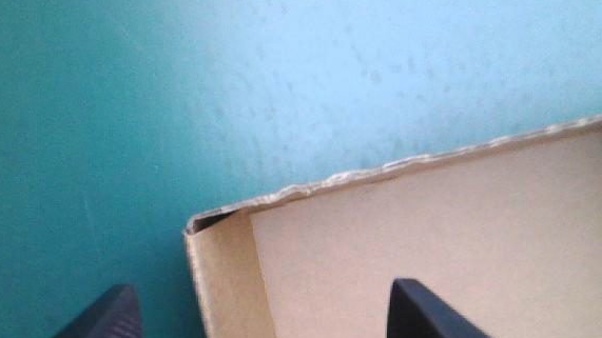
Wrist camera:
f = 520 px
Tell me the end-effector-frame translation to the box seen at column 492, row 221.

4.8 inches right / 1.8 inches down / 5.9 inches forward

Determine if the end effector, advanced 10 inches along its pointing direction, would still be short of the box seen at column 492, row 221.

no

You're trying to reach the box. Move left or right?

right

